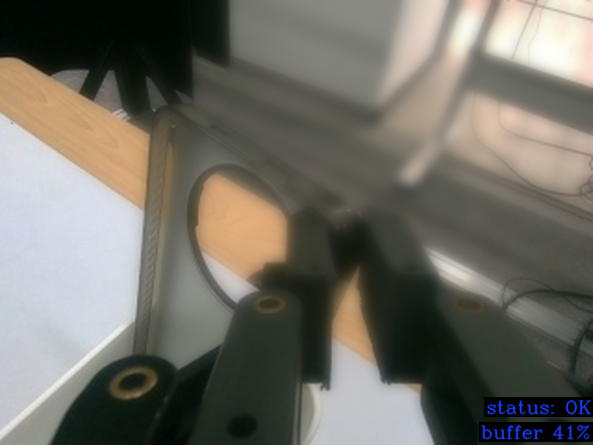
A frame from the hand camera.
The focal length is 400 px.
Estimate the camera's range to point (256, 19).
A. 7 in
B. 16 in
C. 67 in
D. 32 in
C.
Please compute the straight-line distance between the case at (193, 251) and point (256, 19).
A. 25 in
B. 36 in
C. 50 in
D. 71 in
D.
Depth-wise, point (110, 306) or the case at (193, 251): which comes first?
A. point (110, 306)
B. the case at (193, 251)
B.
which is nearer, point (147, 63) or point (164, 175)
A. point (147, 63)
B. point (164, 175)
B.
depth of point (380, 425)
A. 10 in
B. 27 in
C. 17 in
A.
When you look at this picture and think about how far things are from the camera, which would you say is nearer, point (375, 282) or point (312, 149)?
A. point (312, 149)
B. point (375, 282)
B.
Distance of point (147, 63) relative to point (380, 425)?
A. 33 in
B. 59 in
B.
